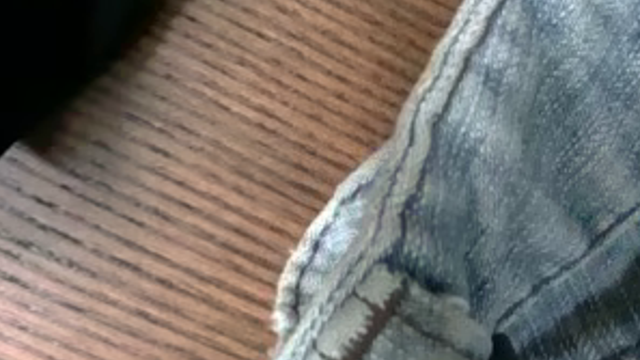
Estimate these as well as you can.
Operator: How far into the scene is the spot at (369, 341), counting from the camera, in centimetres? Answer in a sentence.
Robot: The estimated depth of the spot at (369, 341) from the camera is 7.5 centimetres.
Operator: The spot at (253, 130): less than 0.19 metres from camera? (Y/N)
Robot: Y.
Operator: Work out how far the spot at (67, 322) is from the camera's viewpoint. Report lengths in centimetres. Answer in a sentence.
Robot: The estimated depth of the spot at (67, 322) from the camera is 10.6 centimetres.
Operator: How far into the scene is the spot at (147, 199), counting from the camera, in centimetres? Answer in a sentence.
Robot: The distance from the camera to the spot at (147, 199) is 10.1 centimetres.
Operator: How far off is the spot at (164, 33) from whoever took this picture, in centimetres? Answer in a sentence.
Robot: The spot at (164, 33) is at a depth of 9.5 centimetres.
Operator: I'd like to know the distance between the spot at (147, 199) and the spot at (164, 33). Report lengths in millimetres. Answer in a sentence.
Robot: Between the spot at (147, 199) and the spot at (164, 33), the distance is 23 millimetres.
